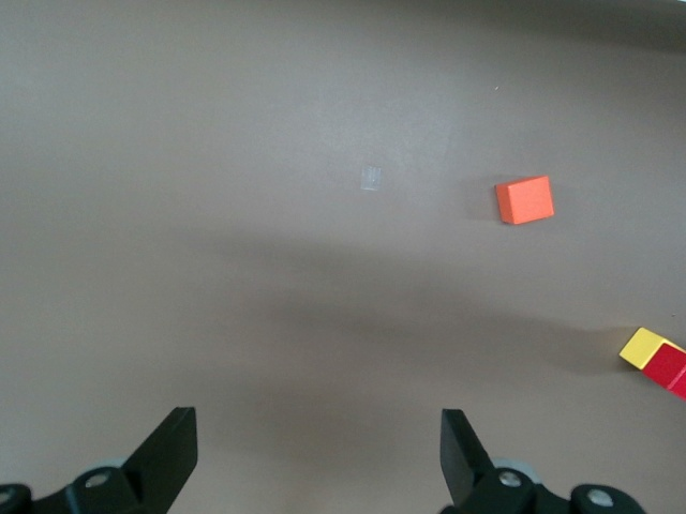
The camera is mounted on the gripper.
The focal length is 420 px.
**Checking: how far is the point at <656, 480> from my camera right now? (in cm)**
61.3 centimeters.

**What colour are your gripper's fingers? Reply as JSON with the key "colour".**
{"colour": "black"}

**Checking: how far is the point at <591, 57> from my camera right now? (in cm)**
50.8 centimeters.

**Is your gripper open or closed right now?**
Your gripper is open, with its two jaws spread apart.

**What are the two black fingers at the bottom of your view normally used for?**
Gripping and picking up objects

